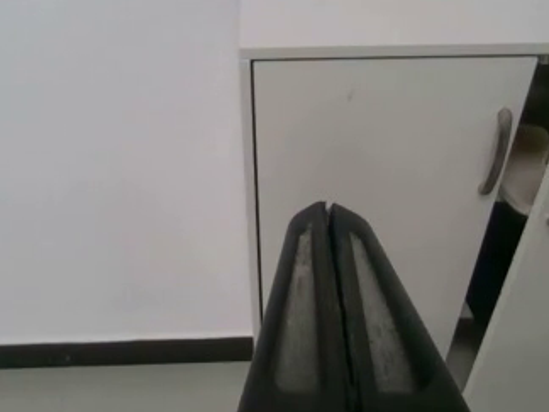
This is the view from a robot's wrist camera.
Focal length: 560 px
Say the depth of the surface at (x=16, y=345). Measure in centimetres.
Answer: About 103.0 cm
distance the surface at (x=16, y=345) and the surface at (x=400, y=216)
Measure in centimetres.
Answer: About 81.8 cm
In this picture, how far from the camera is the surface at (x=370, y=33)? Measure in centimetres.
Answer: About 45.7 cm
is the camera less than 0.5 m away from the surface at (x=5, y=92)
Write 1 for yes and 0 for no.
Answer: 0
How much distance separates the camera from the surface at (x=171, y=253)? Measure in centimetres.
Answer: About 91.6 cm
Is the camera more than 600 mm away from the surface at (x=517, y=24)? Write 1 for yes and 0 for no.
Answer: 0
